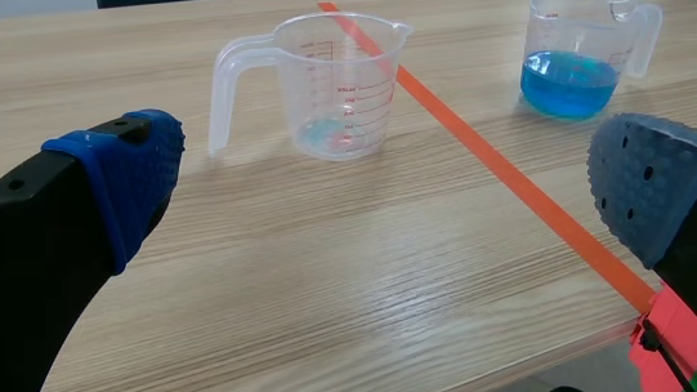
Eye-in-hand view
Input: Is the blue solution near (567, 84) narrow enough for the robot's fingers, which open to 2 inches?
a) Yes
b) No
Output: b
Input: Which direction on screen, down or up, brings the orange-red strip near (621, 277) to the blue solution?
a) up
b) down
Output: a
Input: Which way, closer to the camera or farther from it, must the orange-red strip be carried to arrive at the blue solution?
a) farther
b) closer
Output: a
